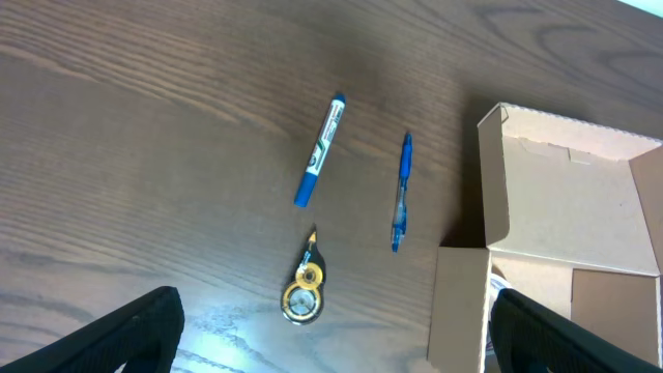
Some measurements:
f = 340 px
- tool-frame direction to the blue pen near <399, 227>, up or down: down
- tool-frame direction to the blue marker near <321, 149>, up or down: down
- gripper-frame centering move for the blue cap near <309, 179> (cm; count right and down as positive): (-3, 9)
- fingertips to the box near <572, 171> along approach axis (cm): 25
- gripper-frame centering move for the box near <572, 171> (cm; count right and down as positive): (25, 7)
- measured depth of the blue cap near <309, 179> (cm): 38
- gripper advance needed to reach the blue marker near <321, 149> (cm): 29
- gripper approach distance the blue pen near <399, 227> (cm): 27
